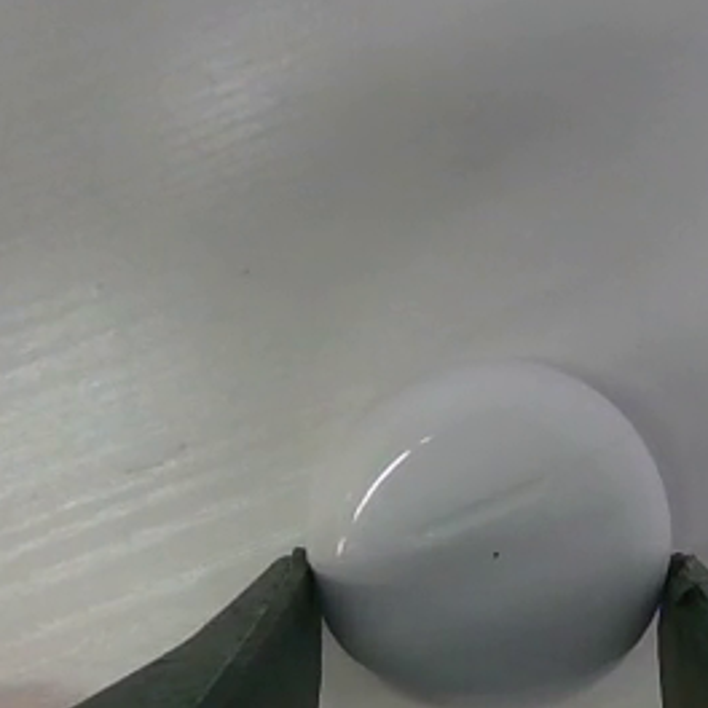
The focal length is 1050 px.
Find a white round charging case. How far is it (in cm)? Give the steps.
Location: (494, 532)
Endpoints: (445, 375), (535, 698)
Apparent size = sqrt((535 - 445)^2 + (698 - 375)^2) = 335 px
Actual size: about 4.6 cm
Depth = focal length * actual size / apparent size = 1050 * 4.6 / 335 = 14.4 cm
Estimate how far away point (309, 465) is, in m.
0.149
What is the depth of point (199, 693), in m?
0.094
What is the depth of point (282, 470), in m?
0.149
